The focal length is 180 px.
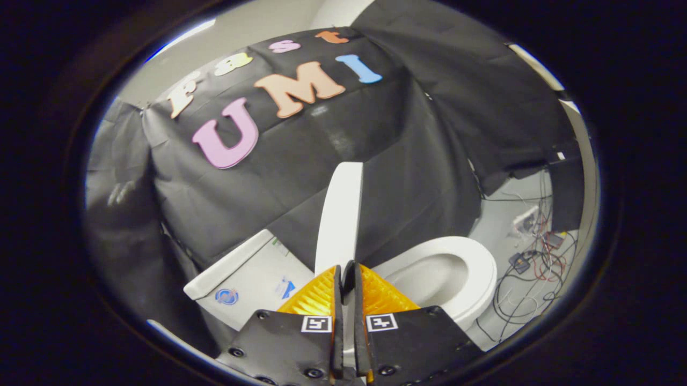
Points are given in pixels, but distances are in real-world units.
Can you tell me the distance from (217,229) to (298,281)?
0.452m

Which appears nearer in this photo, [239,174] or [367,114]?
[239,174]

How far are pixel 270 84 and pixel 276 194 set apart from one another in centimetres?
59.7

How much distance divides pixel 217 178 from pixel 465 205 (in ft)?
4.170

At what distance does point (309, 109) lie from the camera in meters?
0.663

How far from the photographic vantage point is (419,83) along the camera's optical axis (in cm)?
82.8

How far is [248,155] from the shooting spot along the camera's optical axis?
613 millimetres

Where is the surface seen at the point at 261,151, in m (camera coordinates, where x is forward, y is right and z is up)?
(0.627, -0.347, 0.226)

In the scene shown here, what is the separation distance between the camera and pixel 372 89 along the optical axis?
0.747 m

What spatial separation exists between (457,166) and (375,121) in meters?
0.550

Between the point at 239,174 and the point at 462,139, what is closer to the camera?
the point at 239,174

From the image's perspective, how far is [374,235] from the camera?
764 millimetres

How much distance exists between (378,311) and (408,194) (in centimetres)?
79.0

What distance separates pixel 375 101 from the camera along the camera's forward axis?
2.479 ft

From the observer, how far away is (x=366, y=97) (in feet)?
2.428

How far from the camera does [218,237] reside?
1.865ft

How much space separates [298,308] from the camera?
7.7 centimetres

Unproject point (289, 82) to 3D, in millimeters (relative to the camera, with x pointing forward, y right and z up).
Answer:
(602, -265, 626)

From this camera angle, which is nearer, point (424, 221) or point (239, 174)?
point (239, 174)

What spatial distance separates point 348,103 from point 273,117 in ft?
1.151

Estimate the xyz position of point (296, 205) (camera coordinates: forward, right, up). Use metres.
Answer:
(0.684, -0.202, -0.023)
